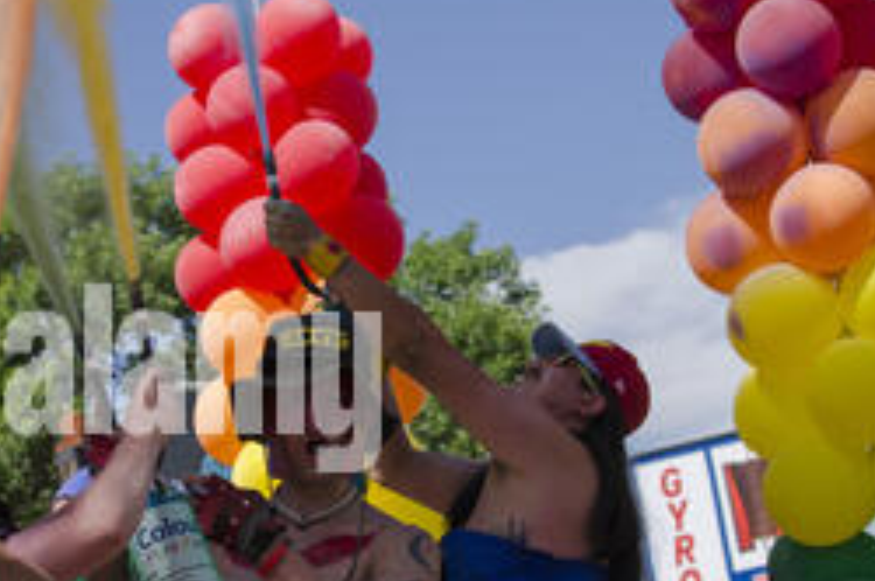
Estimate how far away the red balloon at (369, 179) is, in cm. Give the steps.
Edges: (369, 154), (369, 198)
Actual span ≈ 19.6 cm
Span in the image = 198 - 154 = 44 px
Focal length ≈ 1690 px
Depth = focal length × actual span / span in the image = 1690 × 19.6 / 44 = 752.8 cm
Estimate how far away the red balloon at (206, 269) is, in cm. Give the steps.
Edges: (182, 247), (220, 294)
Actual span ≈ 27.7 cm
Span in the image = √((220 - 182)² + (294 - 247)²) = 60 px
Depth = focal length × actual span / span in the image = 1690 × 27.7 / 60 = 780.2 cm
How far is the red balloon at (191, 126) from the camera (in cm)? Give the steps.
Edges: (182, 96), (210, 143)
Actual span ≈ 25.7 cm
Span in the image = √((210 - 182)² + (143 - 96)²) = 55 px
Depth = focal length × actual span / span in the image = 1690 × 25.7 / 55 = 789.7 cm
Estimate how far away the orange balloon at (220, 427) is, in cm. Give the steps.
Edges: (205, 382), (226, 466)
Actual span ≈ 40.2 cm
Span in the image = √((226 - 205)² + (466 - 382)²) = 87 px
Depth = focal length × actual span / span in the image = 1690 × 40.2 / 87 = 780.9 cm
